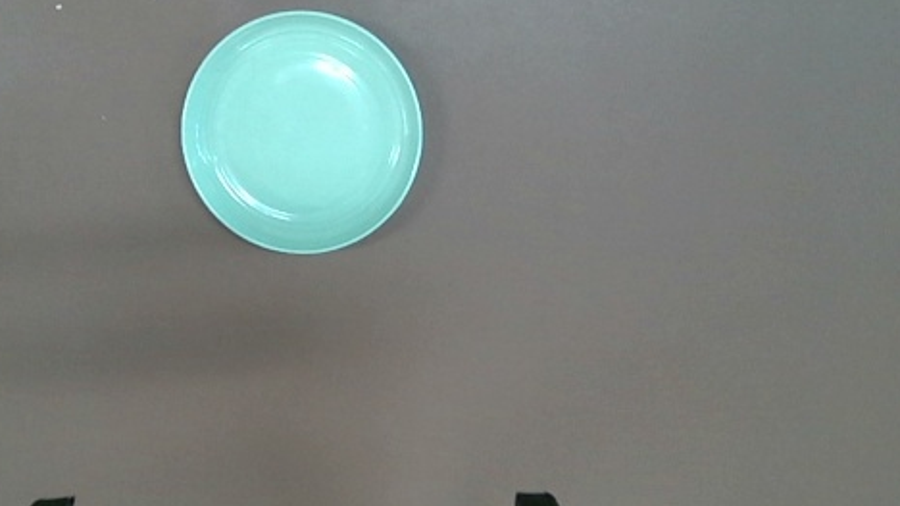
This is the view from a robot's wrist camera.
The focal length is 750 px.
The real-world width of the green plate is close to 20 cm.
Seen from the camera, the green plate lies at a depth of 63 cm.
